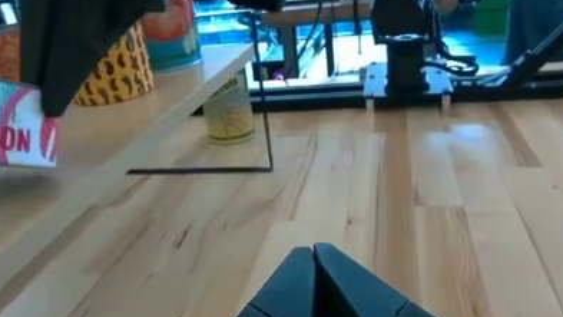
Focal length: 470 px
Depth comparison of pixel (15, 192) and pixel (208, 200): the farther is pixel (208, 200).
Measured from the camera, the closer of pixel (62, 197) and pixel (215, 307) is pixel (62, 197).
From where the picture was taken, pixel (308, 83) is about 799 mm away.
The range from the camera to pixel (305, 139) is 623 mm.
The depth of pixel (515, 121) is 602 mm.
